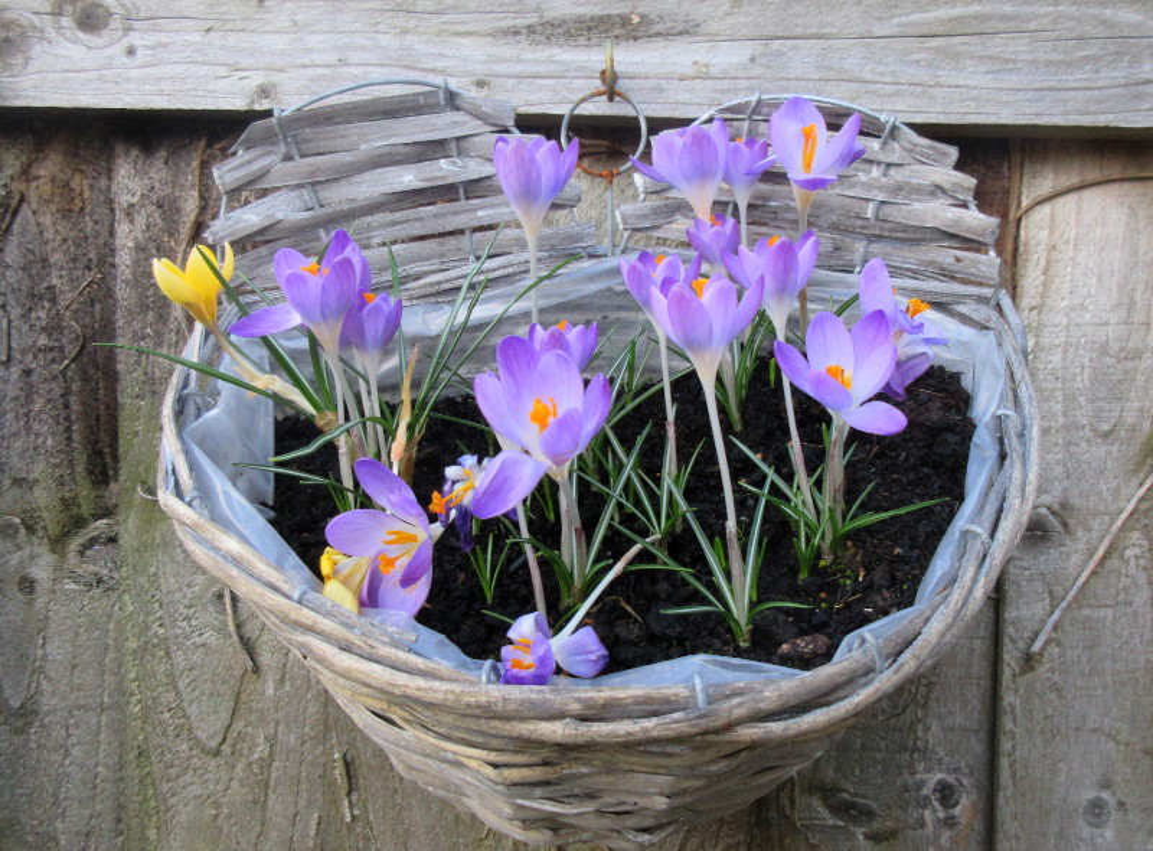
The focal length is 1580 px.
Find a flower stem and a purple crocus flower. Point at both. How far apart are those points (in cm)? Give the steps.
Flower stem: pixel (729, 509), depth ≈ 54.9 cm
Purple crocus flower: pixel (900, 326), depth ≈ 56.7 cm
Gap across the image ≈ 9.0 cm
Depth gap = 56.7 - 54.9 = 1.8 cm
Distance = sqrt(gap across the image^2 + depth gap^2) = sqrt(9.0^2 + 1.8^2) = 9.2 cm
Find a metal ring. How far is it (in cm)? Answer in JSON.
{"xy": [600, 95], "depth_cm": 74.3}
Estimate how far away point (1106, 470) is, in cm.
71.7
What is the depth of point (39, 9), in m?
0.761
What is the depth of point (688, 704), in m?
0.491
